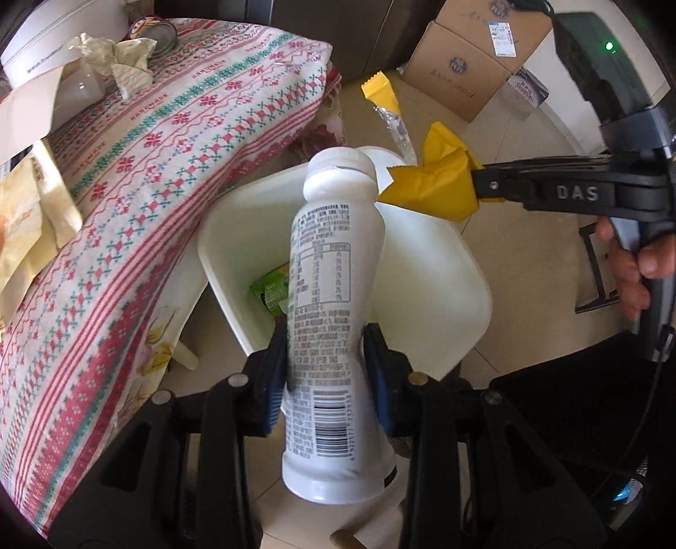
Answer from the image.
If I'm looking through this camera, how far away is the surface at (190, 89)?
16.8 centimeters.
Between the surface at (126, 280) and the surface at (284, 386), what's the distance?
10.9 centimeters.
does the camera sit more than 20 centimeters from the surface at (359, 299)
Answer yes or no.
No.
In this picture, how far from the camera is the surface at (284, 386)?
9.4 centimeters.
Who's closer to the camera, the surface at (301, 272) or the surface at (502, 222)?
The surface at (301, 272).
